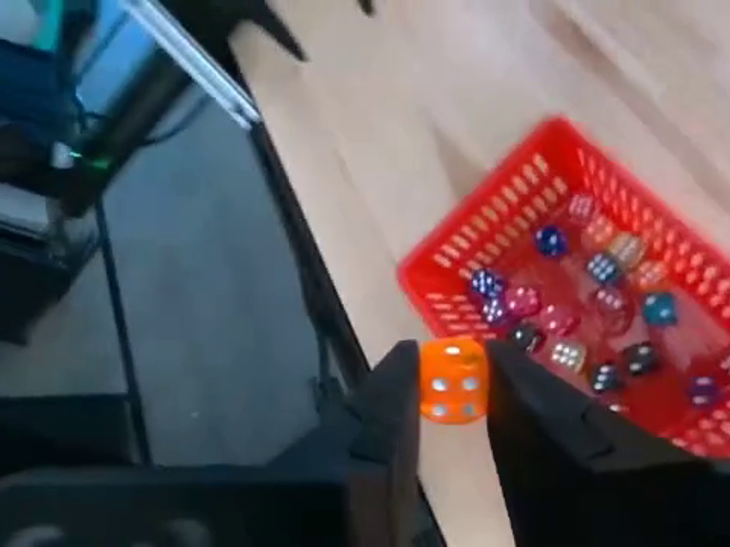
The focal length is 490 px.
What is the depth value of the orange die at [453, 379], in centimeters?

Around 9.5 centimeters.

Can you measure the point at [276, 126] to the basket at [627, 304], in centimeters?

Looks like 33.1 centimeters.

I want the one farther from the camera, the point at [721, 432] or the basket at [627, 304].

My answer is the basket at [627, 304].

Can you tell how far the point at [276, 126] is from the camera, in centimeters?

It's 44.6 centimeters away.

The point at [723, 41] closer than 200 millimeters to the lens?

no

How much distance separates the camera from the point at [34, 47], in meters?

It's about 2.905 meters away.

